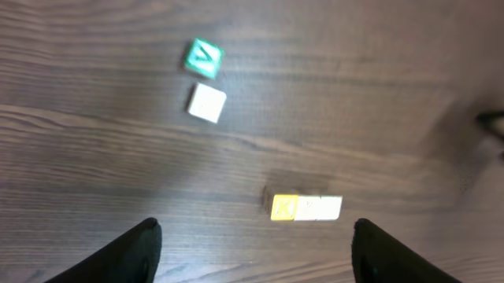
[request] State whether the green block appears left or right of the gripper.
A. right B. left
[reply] B
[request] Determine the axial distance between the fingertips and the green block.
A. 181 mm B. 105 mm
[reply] A
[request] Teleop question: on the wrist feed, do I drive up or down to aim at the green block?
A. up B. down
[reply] A
